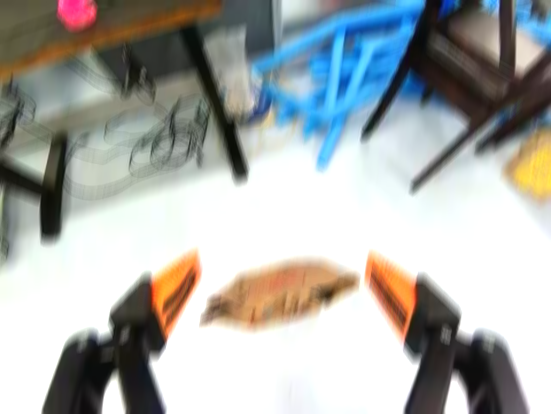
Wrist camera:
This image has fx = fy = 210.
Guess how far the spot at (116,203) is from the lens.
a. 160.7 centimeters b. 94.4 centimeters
b. 94.4 centimeters

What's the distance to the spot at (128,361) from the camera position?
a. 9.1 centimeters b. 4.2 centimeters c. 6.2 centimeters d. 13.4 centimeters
a. 9.1 centimeters

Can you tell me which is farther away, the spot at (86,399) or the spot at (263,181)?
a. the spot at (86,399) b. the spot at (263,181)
b. the spot at (263,181)

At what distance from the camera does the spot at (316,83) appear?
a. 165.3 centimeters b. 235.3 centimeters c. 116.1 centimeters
c. 116.1 centimeters

